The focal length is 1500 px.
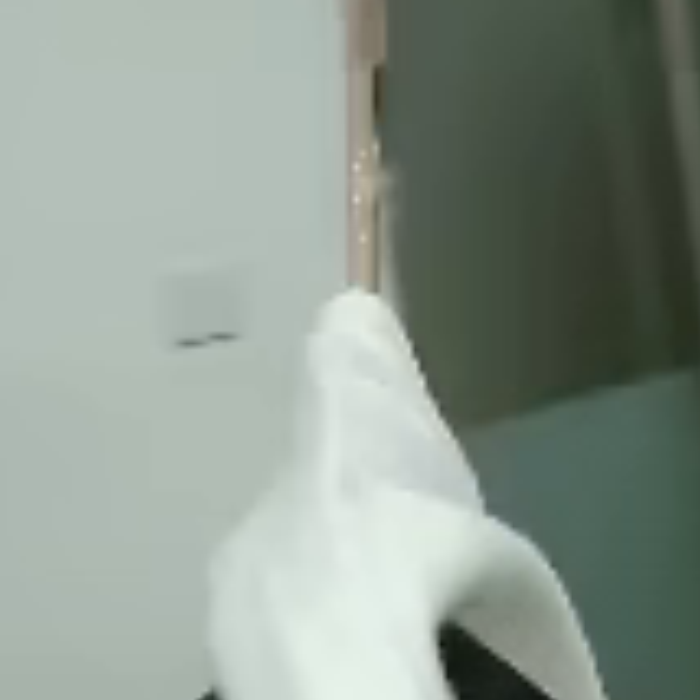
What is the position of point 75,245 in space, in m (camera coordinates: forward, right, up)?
(1.309, -0.237, 0.090)

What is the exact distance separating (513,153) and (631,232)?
180 mm

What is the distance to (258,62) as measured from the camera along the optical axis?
137.2cm

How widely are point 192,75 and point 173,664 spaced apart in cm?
53.2

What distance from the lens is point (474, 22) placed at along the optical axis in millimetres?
1586

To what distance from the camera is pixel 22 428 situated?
51.10 inches

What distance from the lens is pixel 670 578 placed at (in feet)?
5.76

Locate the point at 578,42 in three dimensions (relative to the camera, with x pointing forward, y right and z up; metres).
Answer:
(1.648, 0.247, 0.331)

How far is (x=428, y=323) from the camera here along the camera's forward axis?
5.159 ft

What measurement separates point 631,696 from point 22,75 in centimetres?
99.2

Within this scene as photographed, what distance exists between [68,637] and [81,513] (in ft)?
0.37

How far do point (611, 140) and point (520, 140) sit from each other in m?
0.12

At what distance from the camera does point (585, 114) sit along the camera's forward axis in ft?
5.44

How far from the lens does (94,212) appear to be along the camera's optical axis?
131.5 cm

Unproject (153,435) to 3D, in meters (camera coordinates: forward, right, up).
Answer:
(1.354, -0.177, -0.077)

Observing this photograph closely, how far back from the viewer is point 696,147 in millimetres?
1735

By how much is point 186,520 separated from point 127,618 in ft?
0.34

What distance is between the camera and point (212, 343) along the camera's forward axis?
1369mm
